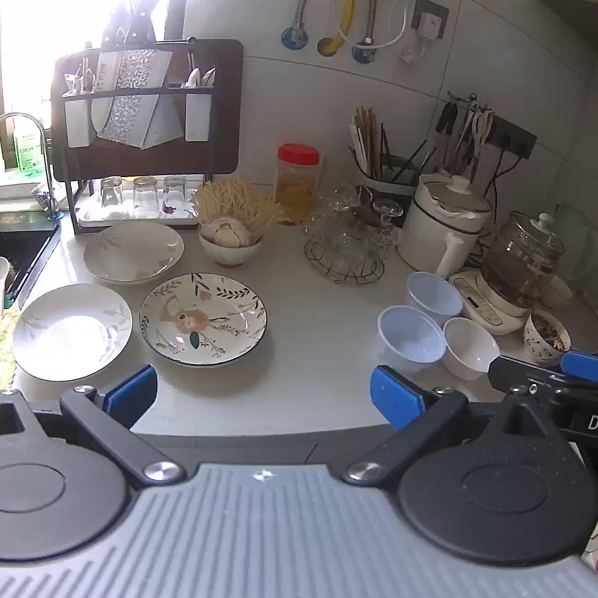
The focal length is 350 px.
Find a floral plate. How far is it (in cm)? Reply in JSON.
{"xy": [200, 320], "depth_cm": 50.5}
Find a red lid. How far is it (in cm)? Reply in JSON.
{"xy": [297, 154], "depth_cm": 68.5}
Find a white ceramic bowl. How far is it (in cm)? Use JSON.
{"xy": [412, 343], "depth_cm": 53.4}
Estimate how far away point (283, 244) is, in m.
0.708
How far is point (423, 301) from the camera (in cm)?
60.3
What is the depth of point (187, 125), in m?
0.562
